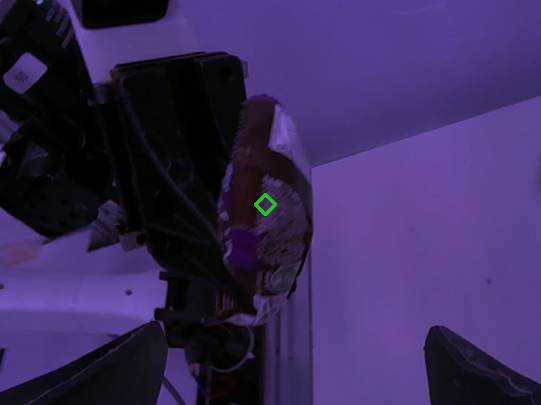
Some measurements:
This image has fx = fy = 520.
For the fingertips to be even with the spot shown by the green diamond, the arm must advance 56 mm.
